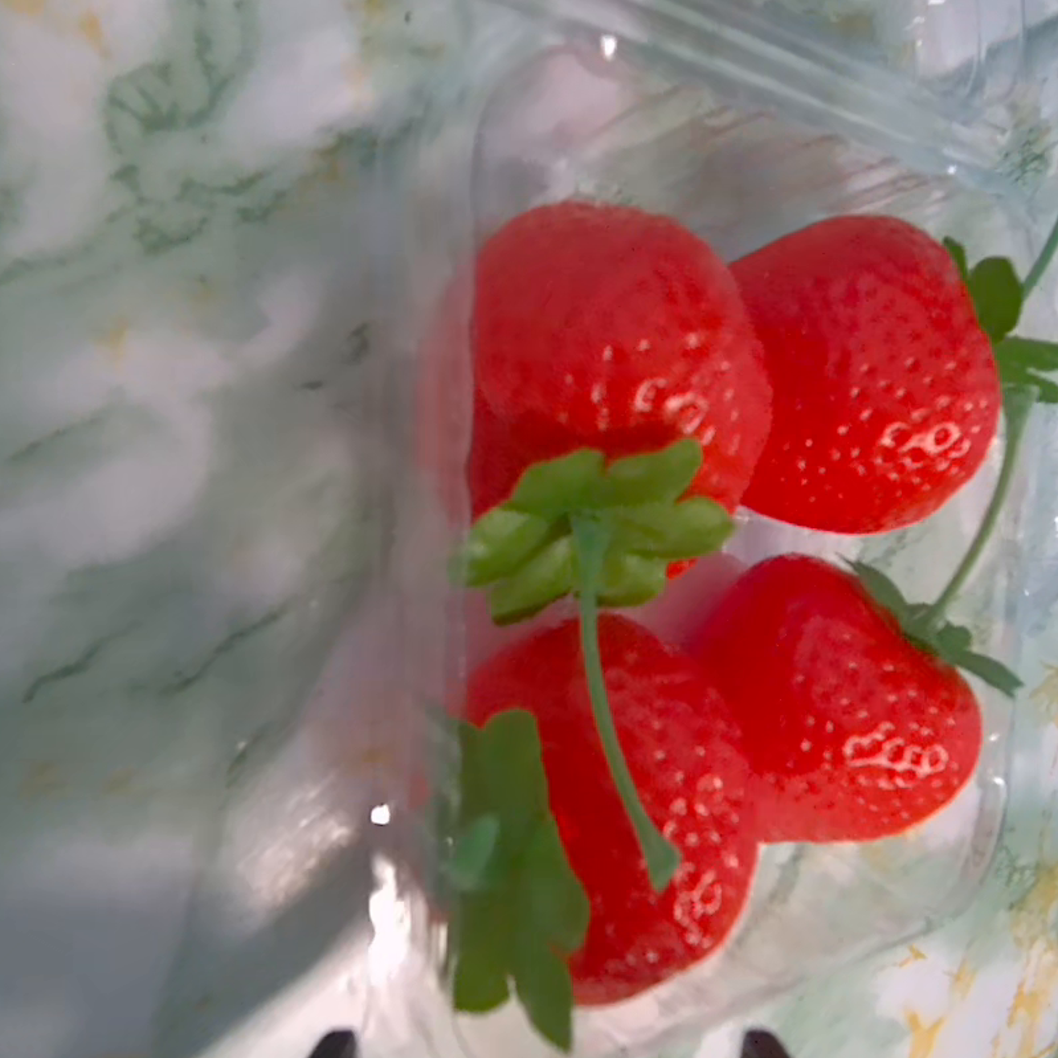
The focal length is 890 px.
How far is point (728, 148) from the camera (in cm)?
13.2
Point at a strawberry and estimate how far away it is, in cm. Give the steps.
Location: (854, 710)
Opposite edges: (708, 617), (946, 802)
Size in the image = sqrt((946 - 708)^2 + (802 - 617)^2) = 301 px
Actual size: about 4.0 cm
Distance = focal length * actual size / size in the image = 890 * 4.0 / 301 = 11.8 cm
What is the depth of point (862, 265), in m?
0.104
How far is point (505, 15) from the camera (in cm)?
11.0
